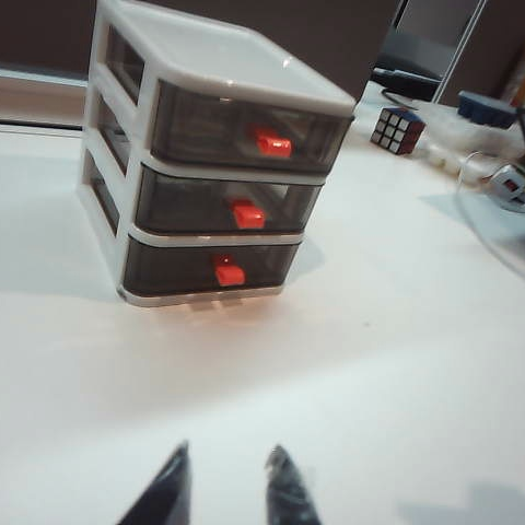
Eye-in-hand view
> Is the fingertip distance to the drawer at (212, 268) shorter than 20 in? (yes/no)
yes
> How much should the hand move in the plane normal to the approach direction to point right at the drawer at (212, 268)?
left 1.6 in, down 3.6 in
